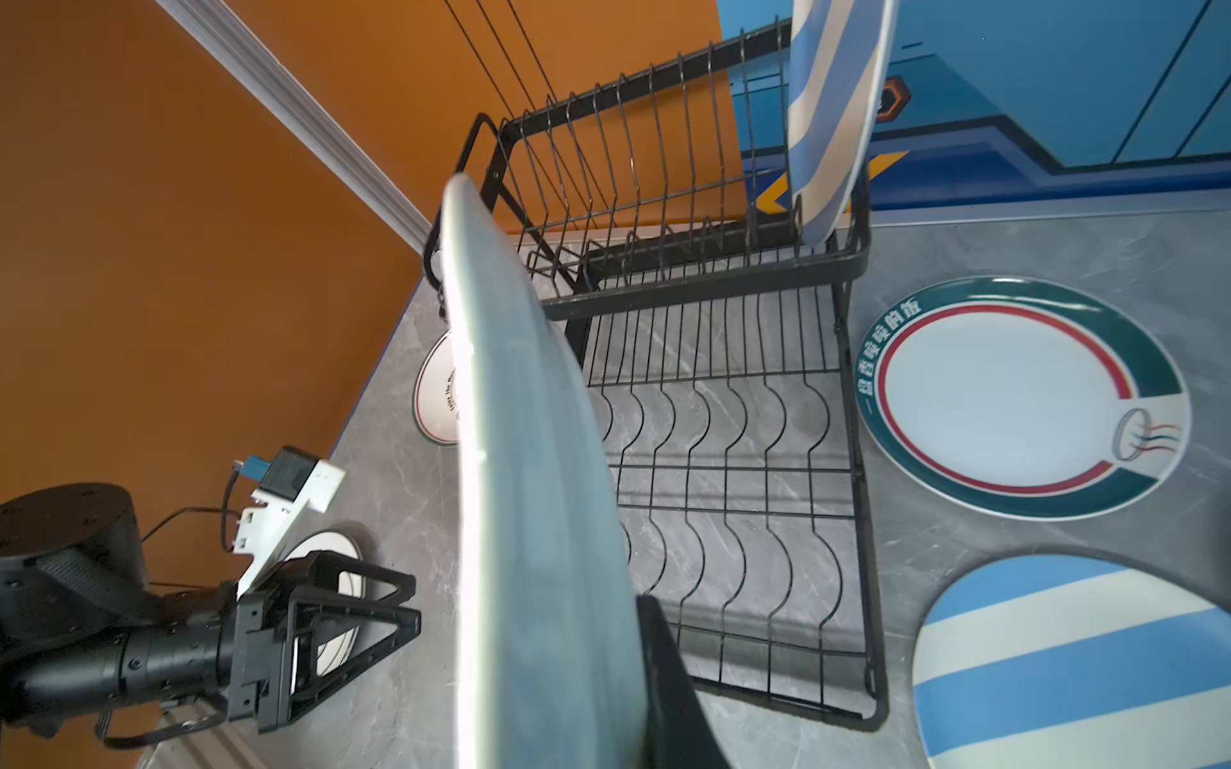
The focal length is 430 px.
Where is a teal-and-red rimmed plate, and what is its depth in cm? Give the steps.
Location: (1023, 398)
Edge pixels: (1016, 516), (1025, 279)
Span in the image = sqrt((1025 - 1016)**2 + (516 - 279)**2) = 237 px
Physical span ~ 19.4 cm
Distance = focal length * physical span / span in the image = 430 * 19.4 / 237 = 35.2 cm
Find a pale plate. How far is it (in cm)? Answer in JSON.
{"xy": [433, 386], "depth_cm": 63.7}
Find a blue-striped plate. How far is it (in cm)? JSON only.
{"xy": [1074, 658], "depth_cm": 28.0}
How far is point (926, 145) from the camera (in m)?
0.43
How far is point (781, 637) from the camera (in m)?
0.35
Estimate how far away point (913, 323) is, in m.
0.40
